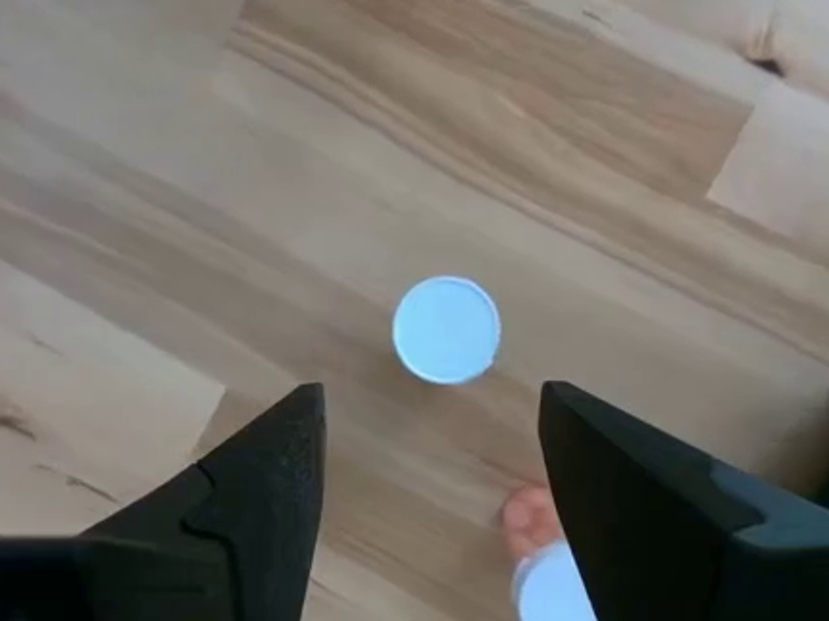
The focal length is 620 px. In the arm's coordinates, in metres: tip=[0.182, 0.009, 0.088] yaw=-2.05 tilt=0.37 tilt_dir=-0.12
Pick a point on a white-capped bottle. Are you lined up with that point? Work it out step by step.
White-capped bottle: pixel (447, 329)
Spot straight below the gripper: (451, 373)
Gap right in the picture ≈ -0.001 m
Gap up in the picture ≈ 0.011 m
Picture right, in the arm's axes = (cos(yaw), sin(yaw)) = (cos(-2.05), sin(-2.05)) = (-0.461, -0.887)
Picture up, in the arm's axes = (-sin(yaw), cos(yaw)) = (0.887, -0.461)
Move = gap right × picture right + gap up × picture up = -0.001 × (-0.461, -0.887) + 0.011 × (0.887, -0.461) = (0.010, -0.004) m
Goal = tip + move = (0.182, 0.009) + (0.010, -0.004) = (0.192, 0.005) m
Distance to move = √(0.010² + (-0.004)²) = 0.011 m
Lined up (within 0.02 m)? 0.011 < 0.02, so yes
